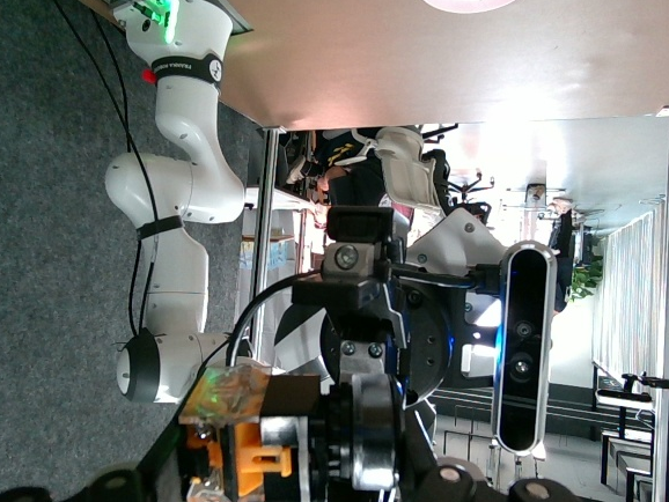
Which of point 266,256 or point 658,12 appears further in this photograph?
point 266,256

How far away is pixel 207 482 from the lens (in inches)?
5.22

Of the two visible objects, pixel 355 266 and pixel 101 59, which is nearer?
pixel 355 266

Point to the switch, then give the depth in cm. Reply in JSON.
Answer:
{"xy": [264, 451], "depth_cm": 13.0}

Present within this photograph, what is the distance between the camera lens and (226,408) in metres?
0.135

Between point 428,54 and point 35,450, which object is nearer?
point 35,450

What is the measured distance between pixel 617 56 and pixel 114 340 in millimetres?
1282

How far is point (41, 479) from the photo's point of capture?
0.862 m

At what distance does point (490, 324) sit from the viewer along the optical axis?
26.9cm

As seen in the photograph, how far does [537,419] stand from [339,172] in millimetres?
2572

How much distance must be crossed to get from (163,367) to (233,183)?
41.7cm

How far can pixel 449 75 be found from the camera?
1107 millimetres

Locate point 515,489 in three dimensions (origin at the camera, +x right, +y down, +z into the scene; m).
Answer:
(0.042, 0.055, 0.103)

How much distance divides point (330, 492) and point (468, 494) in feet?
0.238

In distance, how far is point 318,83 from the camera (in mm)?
1203

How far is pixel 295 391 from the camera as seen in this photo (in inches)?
5.63

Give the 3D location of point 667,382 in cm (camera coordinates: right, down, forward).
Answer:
(88.6, 35.0, 119.5)

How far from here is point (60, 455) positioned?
90.2 cm
